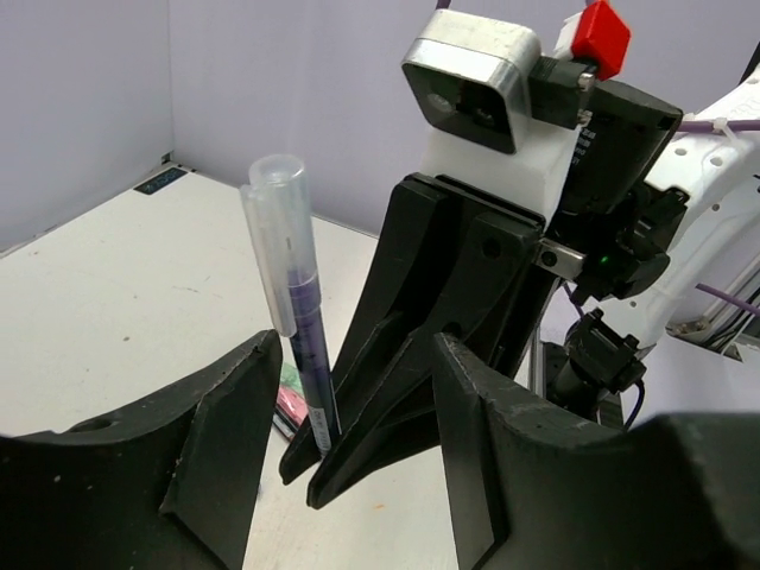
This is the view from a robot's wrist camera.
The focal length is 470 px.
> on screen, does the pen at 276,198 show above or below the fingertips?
above
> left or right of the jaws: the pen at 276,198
left
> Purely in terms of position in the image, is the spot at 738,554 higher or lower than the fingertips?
lower
